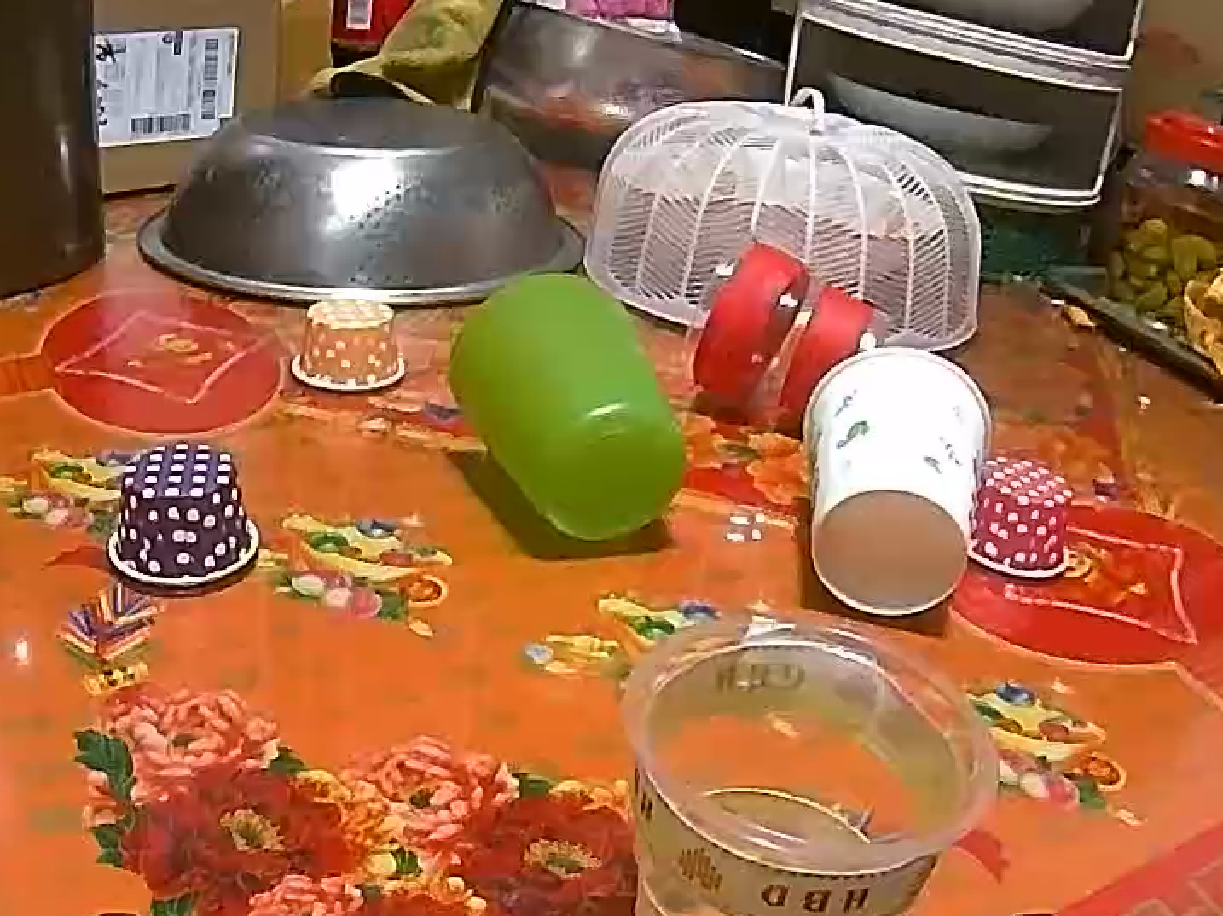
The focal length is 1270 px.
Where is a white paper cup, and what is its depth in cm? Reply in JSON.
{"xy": [891, 485], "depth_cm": 38.4}
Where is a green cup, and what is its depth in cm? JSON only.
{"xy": [563, 406], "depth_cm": 40.5}
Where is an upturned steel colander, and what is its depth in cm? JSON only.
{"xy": [360, 203], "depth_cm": 60.7}
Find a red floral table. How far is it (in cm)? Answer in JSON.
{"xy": [268, 720], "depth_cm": 34.2}
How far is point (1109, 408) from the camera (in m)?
0.61
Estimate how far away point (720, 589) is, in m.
0.42
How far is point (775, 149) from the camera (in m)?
0.59
